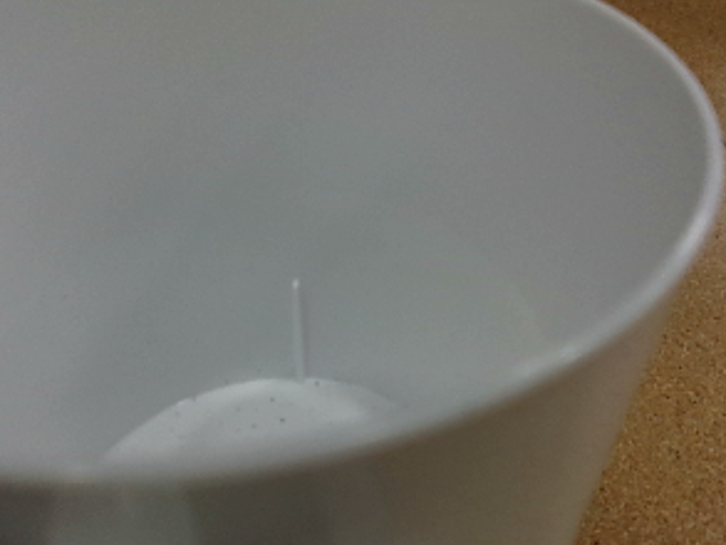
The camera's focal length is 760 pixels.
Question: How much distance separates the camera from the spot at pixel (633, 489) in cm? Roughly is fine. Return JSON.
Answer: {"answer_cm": 25}

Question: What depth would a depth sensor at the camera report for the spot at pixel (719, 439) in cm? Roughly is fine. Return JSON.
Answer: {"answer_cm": 26}

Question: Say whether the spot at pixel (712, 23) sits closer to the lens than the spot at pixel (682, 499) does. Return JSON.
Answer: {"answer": false}

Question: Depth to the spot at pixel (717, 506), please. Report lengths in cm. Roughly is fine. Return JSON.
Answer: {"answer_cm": 24}

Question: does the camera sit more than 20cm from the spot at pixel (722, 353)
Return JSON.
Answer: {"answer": true}

